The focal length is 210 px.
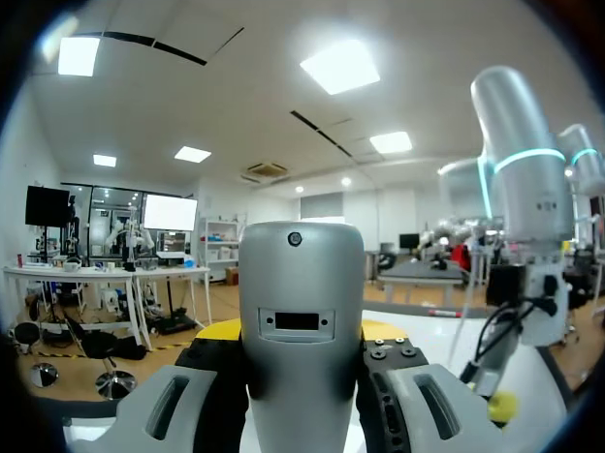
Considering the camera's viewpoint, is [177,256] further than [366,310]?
Yes

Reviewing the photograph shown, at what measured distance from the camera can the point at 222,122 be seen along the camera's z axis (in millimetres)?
2466

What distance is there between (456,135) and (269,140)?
3.096m

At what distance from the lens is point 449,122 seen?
210.3 centimetres

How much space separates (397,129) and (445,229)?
193.4cm

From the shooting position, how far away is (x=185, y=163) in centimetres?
362.6

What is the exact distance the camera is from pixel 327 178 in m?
4.777

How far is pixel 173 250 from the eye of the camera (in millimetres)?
1905

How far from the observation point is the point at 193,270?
5.583 feet

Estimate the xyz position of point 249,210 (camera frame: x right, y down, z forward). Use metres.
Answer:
(-1.429, -0.437, 5.433)

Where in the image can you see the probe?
[301, 332]

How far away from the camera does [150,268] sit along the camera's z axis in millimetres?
1473

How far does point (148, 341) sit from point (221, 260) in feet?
10.576

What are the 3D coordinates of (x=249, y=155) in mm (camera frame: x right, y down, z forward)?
(-996, -1349, 3632)

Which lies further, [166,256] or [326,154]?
[326,154]

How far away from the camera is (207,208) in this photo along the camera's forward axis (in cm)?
467.3

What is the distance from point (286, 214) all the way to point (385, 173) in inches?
123.07

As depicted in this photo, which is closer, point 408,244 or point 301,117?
point 301,117
